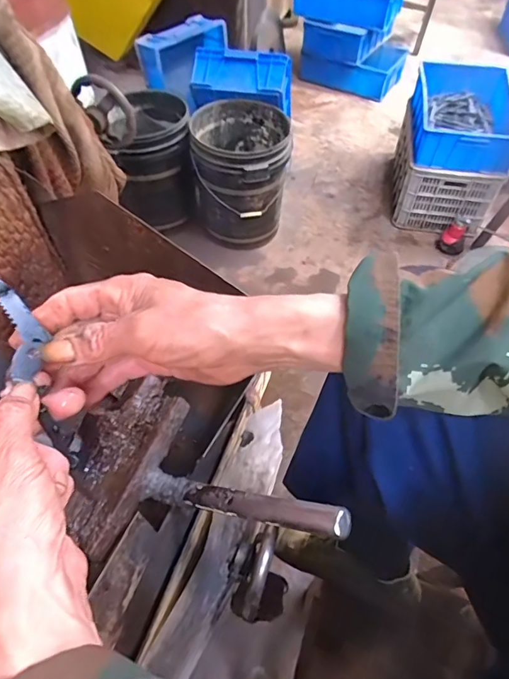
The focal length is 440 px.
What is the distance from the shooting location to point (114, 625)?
337 millimetres

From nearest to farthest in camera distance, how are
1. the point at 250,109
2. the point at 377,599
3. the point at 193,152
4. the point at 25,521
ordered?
1. the point at 25,521
2. the point at 377,599
3. the point at 193,152
4. the point at 250,109

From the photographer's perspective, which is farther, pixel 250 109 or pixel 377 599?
pixel 250 109

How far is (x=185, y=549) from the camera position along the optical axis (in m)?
0.427

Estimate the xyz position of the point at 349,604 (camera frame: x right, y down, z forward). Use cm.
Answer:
(13.9, 38.7, 63.2)

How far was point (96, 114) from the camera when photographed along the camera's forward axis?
2.443 feet

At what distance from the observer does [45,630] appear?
19.1cm

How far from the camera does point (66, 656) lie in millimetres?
186

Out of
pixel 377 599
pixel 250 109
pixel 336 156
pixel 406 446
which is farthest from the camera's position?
pixel 336 156

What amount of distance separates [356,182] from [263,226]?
2.668ft

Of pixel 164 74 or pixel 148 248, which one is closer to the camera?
pixel 148 248

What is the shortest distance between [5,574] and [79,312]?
0.519 feet

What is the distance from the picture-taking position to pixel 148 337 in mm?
265

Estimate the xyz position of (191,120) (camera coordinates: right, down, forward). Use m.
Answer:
(-0.251, -0.878, 1.809)

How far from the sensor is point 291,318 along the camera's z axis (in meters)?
0.277

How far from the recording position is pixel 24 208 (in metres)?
0.492

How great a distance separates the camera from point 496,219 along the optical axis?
2.322 metres

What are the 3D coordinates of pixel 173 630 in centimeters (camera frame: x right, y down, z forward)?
(-7.6, 27.2, 40.5)

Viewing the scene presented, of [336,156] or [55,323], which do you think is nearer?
[55,323]

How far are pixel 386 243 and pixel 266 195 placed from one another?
1.934 feet

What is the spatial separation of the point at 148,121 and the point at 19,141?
1616 millimetres

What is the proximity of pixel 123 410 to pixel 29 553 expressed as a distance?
7.91 inches

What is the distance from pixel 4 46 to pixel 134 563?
525 millimetres
